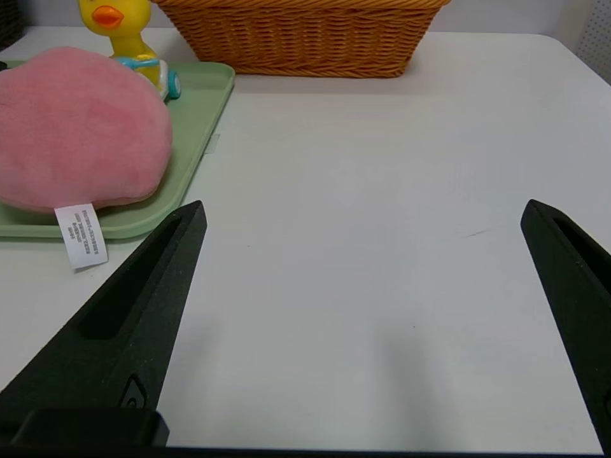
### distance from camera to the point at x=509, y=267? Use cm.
23.6 cm

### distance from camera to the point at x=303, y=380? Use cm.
18.8 cm

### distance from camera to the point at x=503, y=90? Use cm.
42.4 cm

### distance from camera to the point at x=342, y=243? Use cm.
25.5 cm

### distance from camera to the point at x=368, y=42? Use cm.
40.8 cm

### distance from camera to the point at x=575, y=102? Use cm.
40.1 cm

